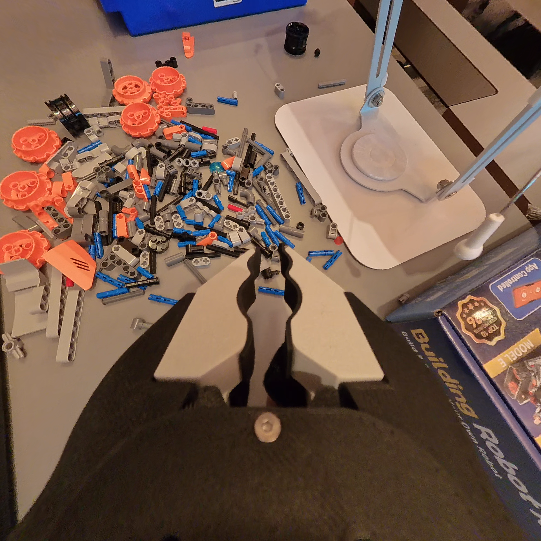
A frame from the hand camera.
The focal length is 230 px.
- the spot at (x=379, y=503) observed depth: 4 centimeters
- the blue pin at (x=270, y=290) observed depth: 20 centimeters
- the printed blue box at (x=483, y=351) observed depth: 14 centimeters
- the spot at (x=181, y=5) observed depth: 29 centimeters
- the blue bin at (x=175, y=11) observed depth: 29 centimeters
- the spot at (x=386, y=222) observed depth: 23 centimeters
